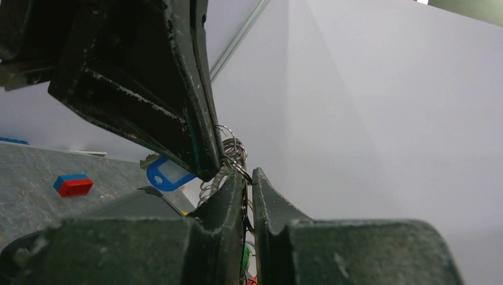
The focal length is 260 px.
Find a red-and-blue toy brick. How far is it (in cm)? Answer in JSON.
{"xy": [72, 185], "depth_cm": 57.4}
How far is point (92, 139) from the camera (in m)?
0.83
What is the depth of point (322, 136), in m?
0.78
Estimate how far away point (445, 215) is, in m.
0.61
